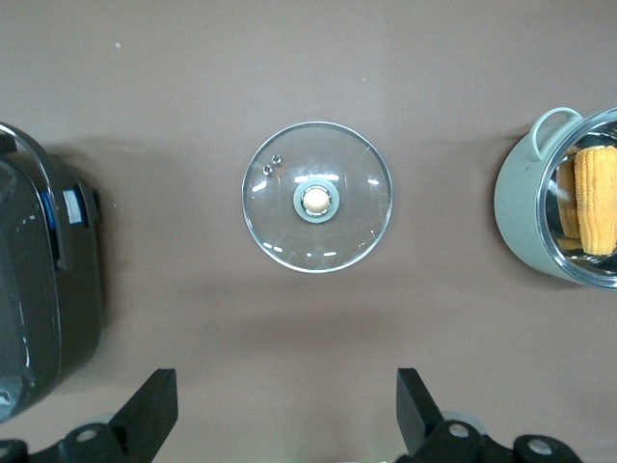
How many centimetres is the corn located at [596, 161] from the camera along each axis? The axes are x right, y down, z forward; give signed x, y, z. (39.1, -10.2, 50.8)
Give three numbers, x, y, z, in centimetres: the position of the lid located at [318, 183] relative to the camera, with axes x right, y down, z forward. (1.1, -7.8, 56.1)
